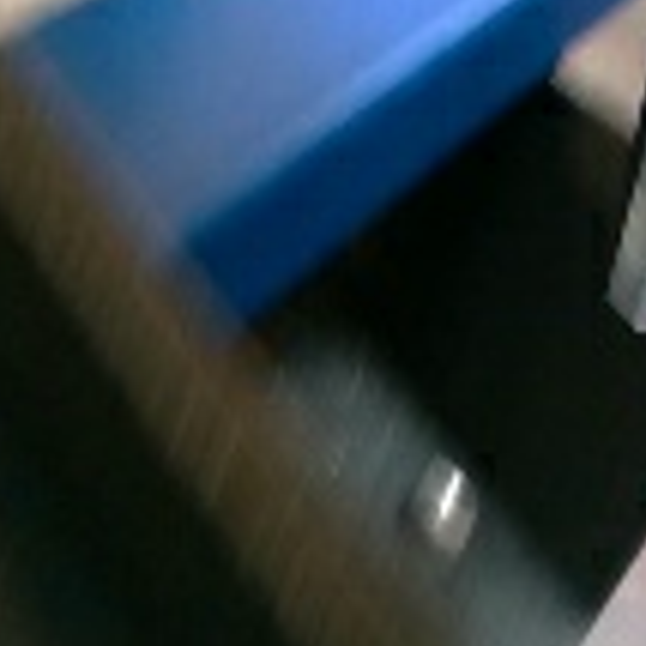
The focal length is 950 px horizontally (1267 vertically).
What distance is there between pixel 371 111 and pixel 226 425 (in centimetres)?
5.6

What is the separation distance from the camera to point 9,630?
9.4cm

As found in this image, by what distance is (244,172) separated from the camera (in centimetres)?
10.3

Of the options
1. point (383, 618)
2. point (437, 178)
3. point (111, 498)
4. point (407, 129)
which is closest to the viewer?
point (383, 618)

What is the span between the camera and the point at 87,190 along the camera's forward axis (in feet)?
0.24

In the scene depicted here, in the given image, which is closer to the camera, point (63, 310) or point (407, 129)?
point (63, 310)

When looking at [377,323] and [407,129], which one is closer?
[407,129]

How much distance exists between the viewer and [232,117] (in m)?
0.11

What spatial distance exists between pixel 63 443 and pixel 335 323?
0.07 metres

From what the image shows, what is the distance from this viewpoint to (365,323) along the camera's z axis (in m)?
0.17

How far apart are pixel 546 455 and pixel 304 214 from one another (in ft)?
0.20

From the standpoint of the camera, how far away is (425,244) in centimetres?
16.4

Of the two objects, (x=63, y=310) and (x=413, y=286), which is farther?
(x=413, y=286)

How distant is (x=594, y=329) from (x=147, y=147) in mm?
80

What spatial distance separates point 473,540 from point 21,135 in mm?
91

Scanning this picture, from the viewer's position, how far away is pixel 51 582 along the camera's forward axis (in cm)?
10.1

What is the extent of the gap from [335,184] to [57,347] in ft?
0.14

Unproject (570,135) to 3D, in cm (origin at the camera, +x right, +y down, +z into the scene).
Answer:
(4.0, -2.3, 15.0)

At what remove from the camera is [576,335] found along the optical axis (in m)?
0.15

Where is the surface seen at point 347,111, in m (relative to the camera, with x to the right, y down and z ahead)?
(0.003, -0.019, 0.112)

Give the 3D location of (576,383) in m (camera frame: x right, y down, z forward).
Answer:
(0.041, 0.007, 0.151)

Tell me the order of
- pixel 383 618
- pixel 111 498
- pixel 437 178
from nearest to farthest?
1. pixel 383 618
2. pixel 111 498
3. pixel 437 178

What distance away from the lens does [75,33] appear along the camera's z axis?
4.27 inches
